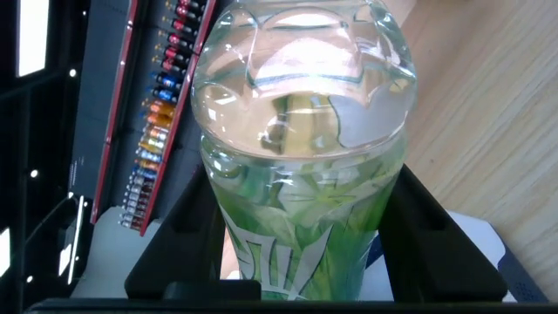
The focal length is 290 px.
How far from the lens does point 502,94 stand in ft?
0.726

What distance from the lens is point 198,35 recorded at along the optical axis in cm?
158.8

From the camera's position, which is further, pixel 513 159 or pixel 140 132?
pixel 140 132

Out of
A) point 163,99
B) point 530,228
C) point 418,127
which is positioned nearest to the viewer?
point 530,228

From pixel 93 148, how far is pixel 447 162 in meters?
2.319

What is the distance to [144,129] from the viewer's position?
6.222 feet

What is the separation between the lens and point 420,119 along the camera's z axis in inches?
11.81

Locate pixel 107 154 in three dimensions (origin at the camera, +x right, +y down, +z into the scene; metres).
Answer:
(-1.142, -0.014, 1.899)

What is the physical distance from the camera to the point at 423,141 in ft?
0.939

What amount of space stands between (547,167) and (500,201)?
0.034 metres

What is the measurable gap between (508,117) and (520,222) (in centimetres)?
8.0

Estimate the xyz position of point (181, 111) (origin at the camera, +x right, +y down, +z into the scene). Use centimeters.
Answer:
(-61.1, -29.1, 180.6)

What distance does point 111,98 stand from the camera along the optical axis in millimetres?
1872

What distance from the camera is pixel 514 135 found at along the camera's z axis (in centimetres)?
20.3

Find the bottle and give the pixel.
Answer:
[300,113]

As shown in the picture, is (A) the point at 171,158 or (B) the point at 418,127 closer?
(B) the point at 418,127

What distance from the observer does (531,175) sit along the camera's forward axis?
185mm

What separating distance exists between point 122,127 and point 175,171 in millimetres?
458
